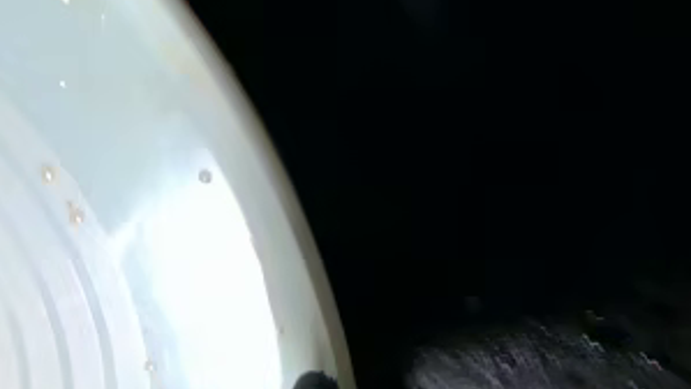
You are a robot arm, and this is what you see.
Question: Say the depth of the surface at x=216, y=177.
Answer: 9.8 centimetres

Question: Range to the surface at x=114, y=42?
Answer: 9.5 centimetres

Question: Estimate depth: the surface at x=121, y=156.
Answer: 9.9 centimetres

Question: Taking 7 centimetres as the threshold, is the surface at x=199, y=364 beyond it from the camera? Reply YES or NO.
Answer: YES

